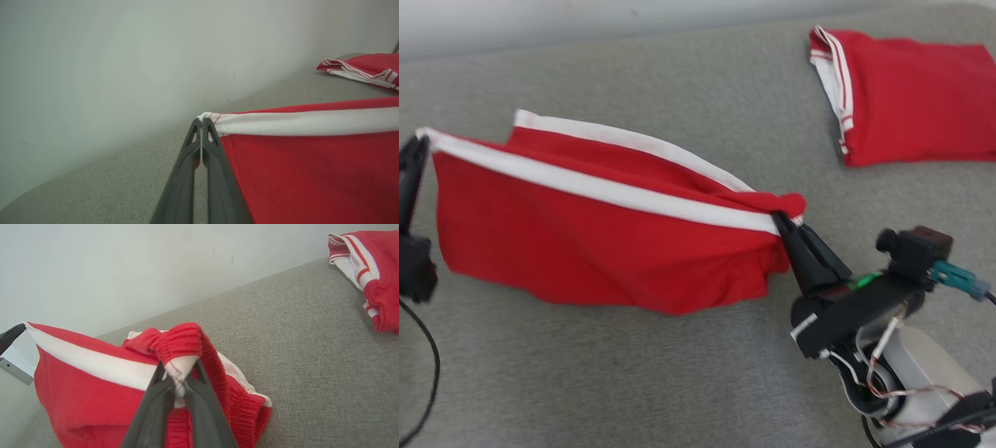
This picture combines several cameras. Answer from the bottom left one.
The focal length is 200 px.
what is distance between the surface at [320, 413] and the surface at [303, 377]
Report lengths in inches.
1.3 in
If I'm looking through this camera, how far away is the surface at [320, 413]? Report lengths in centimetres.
14.1 cm
